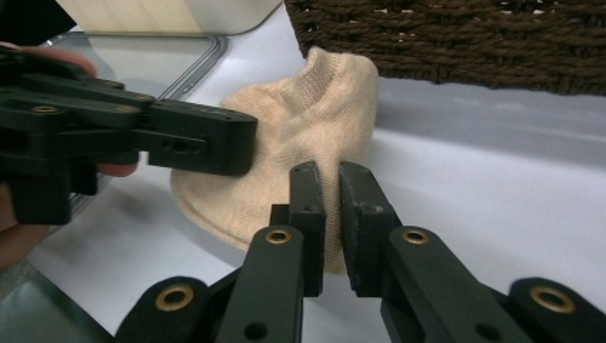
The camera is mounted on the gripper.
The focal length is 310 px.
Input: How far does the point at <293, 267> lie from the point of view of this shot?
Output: 5.9 centimetres
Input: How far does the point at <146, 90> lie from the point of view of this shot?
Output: 24.7 centimetres
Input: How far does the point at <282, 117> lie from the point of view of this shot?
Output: 11.6 centimetres
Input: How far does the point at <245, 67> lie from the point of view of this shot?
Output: 23.1 centimetres
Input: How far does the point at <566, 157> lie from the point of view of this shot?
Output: 12.2 centimetres
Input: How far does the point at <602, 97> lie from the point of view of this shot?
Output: 13.4 centimetres
